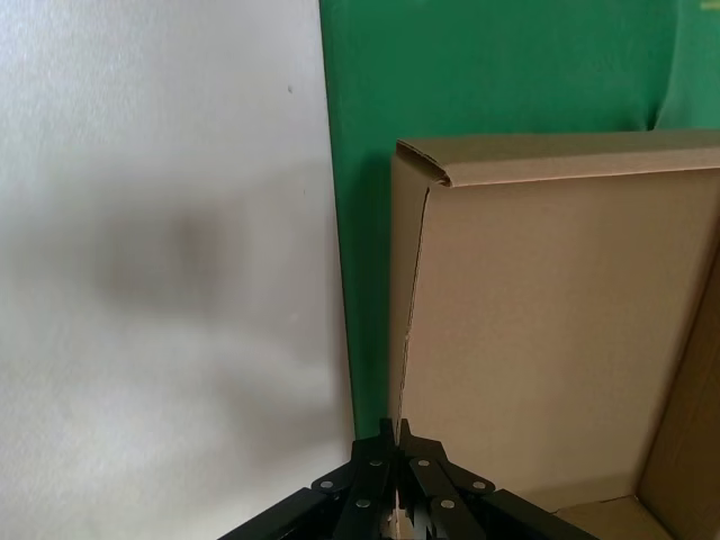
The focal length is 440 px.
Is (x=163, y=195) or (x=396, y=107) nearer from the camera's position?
(x=163, y=195)

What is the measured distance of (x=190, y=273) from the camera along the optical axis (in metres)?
0.166

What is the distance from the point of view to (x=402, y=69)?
0.633 feet

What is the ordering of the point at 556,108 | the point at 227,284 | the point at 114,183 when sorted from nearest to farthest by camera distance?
the point at 114,183 → the point at 227,284 → the point at 556,108

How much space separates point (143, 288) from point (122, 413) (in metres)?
0.049

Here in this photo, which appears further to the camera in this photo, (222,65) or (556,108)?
(556,108)

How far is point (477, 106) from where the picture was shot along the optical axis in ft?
0.726

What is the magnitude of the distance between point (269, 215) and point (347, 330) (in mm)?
70

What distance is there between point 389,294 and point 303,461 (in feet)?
0.310

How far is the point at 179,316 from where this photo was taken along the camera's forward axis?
167 mm

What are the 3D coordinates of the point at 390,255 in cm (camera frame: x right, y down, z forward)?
(1.4, -0.8, 21.7)

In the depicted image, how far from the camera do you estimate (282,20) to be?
16.3 cm

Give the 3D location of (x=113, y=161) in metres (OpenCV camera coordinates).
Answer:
(-0.082, -0.036, 0.143)

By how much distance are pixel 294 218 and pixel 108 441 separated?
111 millimetres

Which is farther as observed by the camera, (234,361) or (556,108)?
(556,108)

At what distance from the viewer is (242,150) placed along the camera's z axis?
0.548ft

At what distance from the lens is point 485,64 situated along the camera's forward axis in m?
0.217

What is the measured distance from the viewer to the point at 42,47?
0.414 feet

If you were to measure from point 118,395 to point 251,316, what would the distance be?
0.056 metres

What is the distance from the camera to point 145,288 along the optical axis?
0.518 ft

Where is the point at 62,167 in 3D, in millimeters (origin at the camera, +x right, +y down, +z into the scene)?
(-93, -33, 136)

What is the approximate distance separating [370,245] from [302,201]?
0.134 feet

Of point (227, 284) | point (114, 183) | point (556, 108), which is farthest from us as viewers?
point (556, 108)
